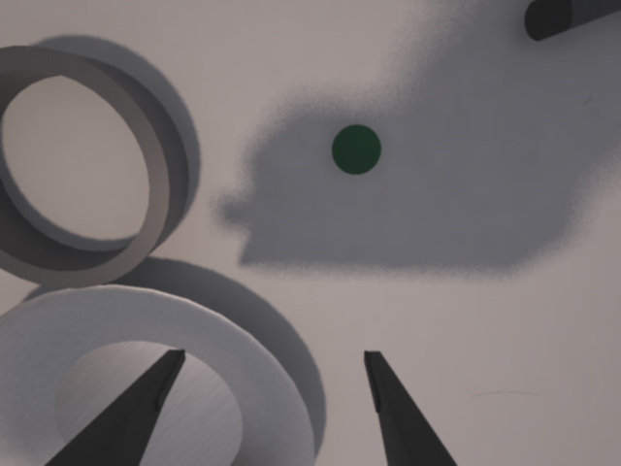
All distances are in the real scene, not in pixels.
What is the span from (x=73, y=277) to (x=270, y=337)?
0.090 metres

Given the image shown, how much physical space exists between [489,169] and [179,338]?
0.522 ft

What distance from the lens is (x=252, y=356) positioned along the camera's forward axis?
0.178m

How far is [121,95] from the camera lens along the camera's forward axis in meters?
0.140

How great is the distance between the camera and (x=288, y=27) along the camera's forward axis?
0.505ft

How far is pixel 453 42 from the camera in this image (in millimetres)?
155

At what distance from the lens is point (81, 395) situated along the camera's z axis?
203 mm

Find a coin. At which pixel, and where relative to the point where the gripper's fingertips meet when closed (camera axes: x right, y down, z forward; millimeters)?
(356, 149), offset (32, -77, 29)

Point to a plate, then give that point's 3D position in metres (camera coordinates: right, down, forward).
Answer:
(113, 347), at (-0.097, 0.056, 0.194)

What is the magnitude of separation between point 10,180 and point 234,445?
16.8 centimetres

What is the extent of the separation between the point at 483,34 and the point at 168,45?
0.124 meters

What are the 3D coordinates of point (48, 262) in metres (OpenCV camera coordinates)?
(-0.110, 0.012, 0.165)

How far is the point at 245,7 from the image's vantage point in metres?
0.152

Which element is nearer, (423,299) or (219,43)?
(219,43)

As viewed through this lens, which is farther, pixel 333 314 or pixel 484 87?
pixel 333 314

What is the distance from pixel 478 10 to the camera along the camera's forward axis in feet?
0.496

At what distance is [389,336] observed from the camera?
0.194 m

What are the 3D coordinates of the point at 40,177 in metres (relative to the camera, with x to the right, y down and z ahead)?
(-0.118, -0.024, 0.173)
